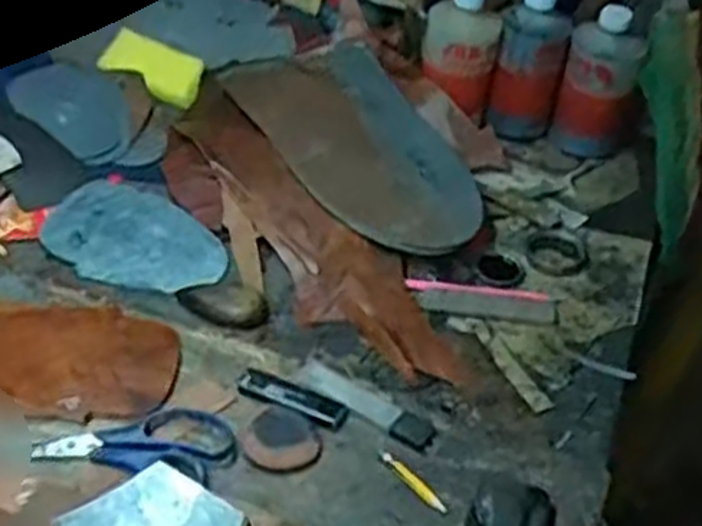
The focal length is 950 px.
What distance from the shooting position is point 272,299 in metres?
0.813

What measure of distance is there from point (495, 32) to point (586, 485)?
0.464m

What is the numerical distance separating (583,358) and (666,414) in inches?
37.02

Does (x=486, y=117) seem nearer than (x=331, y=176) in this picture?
No

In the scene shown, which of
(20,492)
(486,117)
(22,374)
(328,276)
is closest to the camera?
(20,492)

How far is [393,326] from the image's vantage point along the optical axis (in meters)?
0.786

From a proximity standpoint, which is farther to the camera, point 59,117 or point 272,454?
point 59,117

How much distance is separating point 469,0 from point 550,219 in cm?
22.3

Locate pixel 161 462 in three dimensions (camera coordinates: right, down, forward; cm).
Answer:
(-12.3, 12.9, 61.9)

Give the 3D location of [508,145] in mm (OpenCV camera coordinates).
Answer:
(167, -124, 1009)

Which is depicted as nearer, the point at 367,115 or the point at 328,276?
the point at 328,276

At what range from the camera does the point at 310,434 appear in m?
0.677

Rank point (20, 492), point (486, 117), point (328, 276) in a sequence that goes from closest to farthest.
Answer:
point (20, 492), point (328, 276), point (486, 117)

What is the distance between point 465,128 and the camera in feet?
3.136

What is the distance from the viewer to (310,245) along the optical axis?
833 millimetres

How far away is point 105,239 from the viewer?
83.3cm

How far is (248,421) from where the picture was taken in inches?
26.81

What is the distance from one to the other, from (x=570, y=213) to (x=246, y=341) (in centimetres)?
35.7

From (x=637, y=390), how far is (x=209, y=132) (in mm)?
1022

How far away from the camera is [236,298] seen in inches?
30.86

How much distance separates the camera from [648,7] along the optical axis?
0.952m

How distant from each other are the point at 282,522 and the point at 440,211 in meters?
0.348

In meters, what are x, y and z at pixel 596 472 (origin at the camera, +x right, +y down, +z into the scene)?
(0.177, 0.151, 0.690)
